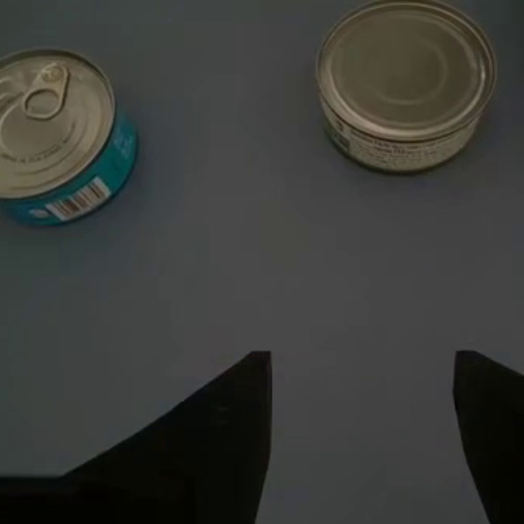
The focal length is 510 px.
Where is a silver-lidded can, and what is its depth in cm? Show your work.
Pixel: (406, 60)
Opposite edges: (320, 86), (493, 86)
Size in pixels = 493 - 320 = 173 px
True size ≈ 8.2 cm
Distance = focal length × true size / size in pixels = 510 × 8.2 / 173 = 24.2 cm
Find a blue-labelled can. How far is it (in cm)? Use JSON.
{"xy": [38, 132], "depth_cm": 24.8}
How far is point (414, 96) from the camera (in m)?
0.241
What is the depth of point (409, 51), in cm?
24.8
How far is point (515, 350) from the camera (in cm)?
23.2
